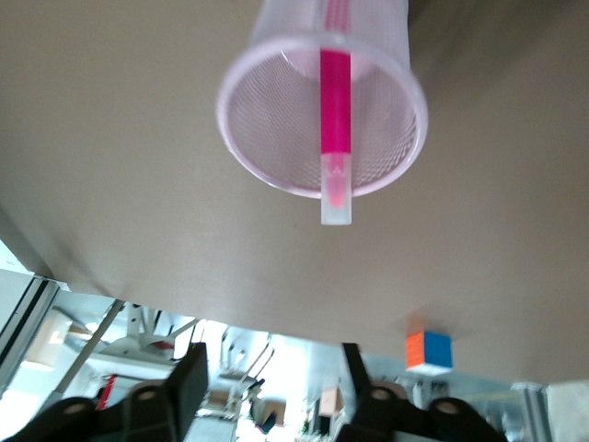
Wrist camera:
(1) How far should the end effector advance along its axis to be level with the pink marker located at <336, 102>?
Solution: 0.015 m
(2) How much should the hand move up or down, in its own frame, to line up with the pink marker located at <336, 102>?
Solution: 0.119 m up
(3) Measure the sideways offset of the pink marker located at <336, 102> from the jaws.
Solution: 0.029 m right
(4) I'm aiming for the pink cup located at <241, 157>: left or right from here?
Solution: Left
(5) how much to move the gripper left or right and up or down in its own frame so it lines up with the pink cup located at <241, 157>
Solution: 0.015 m left; 0.093 m up
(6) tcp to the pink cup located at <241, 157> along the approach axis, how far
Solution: 0.007 m
